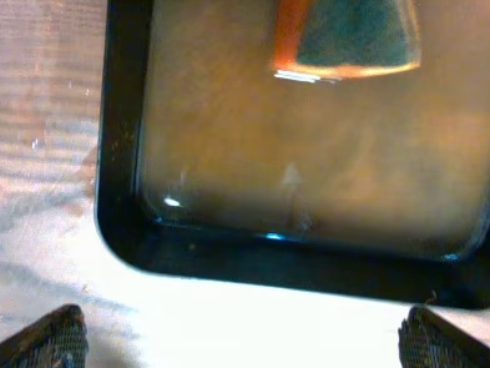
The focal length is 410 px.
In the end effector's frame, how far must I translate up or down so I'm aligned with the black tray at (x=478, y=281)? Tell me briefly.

Move the gripper 0.05 meters down.

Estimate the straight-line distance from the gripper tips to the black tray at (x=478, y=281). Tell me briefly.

0.15 meters, roughly.

